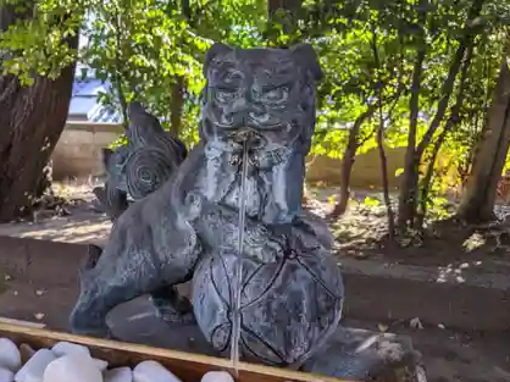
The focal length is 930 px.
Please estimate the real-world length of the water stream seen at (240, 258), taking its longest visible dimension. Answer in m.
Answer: 0.35 m.
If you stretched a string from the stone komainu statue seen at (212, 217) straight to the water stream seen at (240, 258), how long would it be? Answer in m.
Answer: 0.07 m.
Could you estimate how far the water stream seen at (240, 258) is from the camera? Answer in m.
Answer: 1.33 m.
